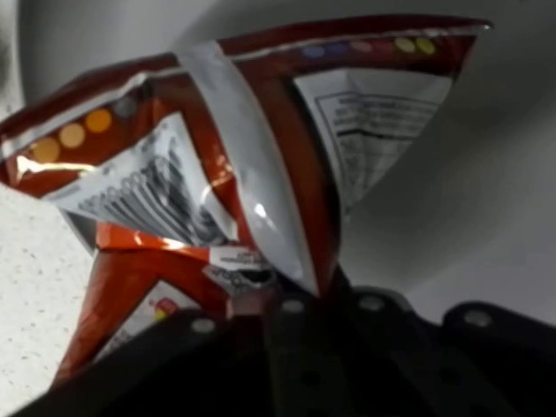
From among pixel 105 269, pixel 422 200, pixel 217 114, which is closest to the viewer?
pixel 217 114

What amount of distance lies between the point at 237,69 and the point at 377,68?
0.03 metres

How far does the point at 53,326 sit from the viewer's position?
0.28 m

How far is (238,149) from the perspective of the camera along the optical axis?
0.445 feet

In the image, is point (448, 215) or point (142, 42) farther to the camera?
point (448, 215)

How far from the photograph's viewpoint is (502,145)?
0.25 metres

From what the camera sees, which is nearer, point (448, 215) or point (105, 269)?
point (105, 269)

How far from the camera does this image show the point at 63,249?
10.35 inches

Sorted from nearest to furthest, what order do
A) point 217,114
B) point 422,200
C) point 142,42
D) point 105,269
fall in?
point 217,114
point 105,269
point 142,42
point 422,200

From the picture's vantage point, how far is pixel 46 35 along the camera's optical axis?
0.21 m

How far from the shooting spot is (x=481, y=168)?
25.6 cm

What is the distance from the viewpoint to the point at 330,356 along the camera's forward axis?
10.7 centimetres

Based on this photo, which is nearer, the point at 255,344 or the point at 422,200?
the point at 255,344

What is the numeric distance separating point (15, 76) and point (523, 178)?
0.620ft

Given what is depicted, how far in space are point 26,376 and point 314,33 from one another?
0.23 m

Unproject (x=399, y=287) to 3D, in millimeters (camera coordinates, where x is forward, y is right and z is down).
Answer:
(280, 49, 33)

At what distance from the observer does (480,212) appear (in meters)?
0.27

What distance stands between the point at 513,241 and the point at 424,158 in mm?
53

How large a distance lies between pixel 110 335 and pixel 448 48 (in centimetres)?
10.5

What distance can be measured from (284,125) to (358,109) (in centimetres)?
1.8

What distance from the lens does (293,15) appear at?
0.719ft

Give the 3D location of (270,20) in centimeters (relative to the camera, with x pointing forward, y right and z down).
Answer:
(22.0, -0.3, -6.3)

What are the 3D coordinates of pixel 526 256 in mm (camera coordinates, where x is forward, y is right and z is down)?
(276, 97, 19)
